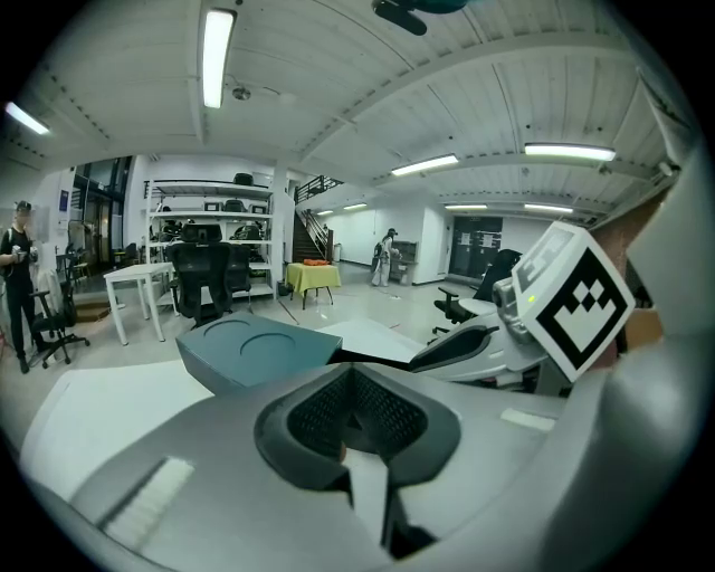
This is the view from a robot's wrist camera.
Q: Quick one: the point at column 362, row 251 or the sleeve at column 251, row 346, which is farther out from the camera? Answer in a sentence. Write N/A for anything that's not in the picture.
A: That would be the point at column 362, row 251.
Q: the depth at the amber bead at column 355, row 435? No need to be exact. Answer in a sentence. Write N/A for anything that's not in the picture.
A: N/A
